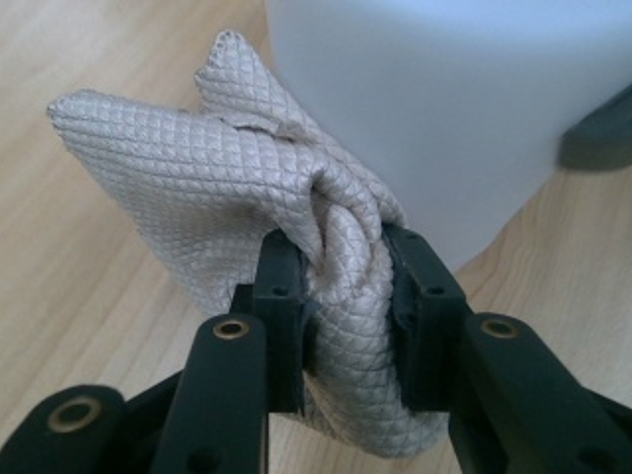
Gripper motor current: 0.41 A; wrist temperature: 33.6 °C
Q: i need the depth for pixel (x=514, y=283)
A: Maybe 0.171 m.
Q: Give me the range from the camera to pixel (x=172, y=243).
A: The camera is 0.115 m from pixel (x=172, y=243).
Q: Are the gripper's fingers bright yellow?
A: No, they are black.
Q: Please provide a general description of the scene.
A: A black two-fingered gripper is pinching a bunched, light greyish-beige cloth with a textured grid pattern. Beside the cloth is a smooth white object with a curved edge, and a light wood-grain surface lies beneath them.
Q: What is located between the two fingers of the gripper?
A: A bunched textured cloth.
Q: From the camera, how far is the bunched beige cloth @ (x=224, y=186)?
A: 0.087 m or so.
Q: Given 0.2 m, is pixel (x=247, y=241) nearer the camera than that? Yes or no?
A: yes
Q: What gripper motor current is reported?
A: The reported gripper motor current is 0.41 A.
